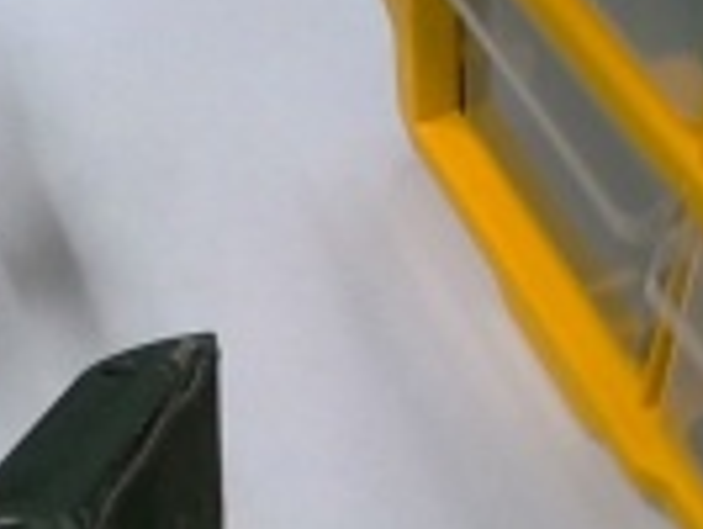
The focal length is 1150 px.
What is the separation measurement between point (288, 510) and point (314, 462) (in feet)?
0.052

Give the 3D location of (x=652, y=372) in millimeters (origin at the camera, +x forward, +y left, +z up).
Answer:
(288, -77, -28)

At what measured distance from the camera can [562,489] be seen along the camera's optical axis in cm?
31.3

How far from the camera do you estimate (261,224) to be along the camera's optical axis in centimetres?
37.9

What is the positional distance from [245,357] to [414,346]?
2.01 inches

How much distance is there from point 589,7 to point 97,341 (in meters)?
0.184

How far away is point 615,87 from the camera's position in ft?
0.801

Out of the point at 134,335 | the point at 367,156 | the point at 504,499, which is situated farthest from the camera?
the point at 367,156

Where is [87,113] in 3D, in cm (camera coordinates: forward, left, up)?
(41.5, 9.2, 5.2)

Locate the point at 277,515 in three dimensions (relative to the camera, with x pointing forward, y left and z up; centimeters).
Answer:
(31.7, 2.0, -7.0)

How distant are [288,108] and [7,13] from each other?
12.2 centimetres

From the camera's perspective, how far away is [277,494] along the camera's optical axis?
321 mm

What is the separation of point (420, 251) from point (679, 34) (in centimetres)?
15.4

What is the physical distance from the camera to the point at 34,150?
0.407 m

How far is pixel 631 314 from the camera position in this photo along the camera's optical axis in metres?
0.292

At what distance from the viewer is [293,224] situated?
377 mm

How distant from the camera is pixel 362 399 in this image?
0.336 meters

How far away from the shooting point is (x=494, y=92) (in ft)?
1.099

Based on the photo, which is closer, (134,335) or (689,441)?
(689,441)

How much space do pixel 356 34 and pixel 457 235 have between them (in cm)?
10.1

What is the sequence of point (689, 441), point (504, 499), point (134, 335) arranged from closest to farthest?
point (689, 441), point (504, 499), point (134, 335)
